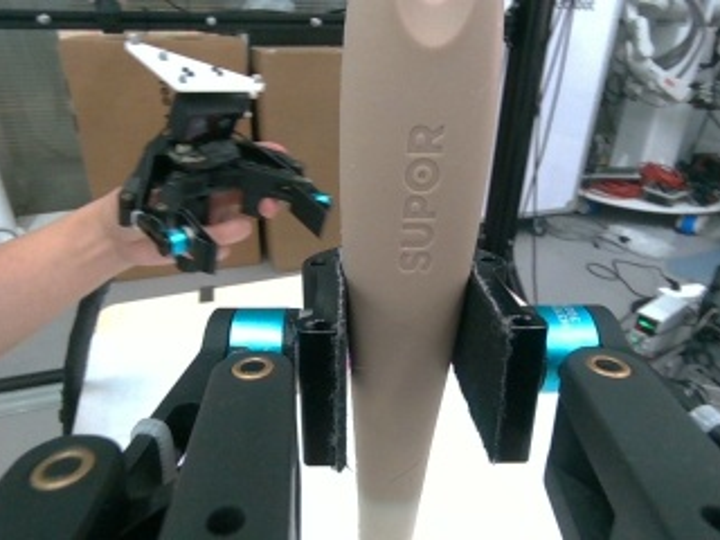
camera to the surface at <568, 172> distance pls
[A] 470 centimetres
[B] 268 centimetres
[C] 153 centimetres
[D] 823 centimetres
-> [B]
camera to the surface at <601, 75> distance pls
[A] 247 centimetres
[B] 482 centimetres
-> [A]
camera to the surface at <205, 131> distance pls
[A] 66 centimetres
[B] 130 centimetres
[C] 34 centimetres
[D] 255 centimetres
-> [C]
camera to the surface at <680, 46> distance pls
[A] 381 centimetres
[B] 562 centimetres
[C] 258 centimetres
[D] 829 centimetres
-> [C]
camera to the surface at <556, 291> distance pls
[A] 1708 centimetres
[B] 426 centimetres
[C] 213 centimetres
[D] 853 centimetres
-> [C]
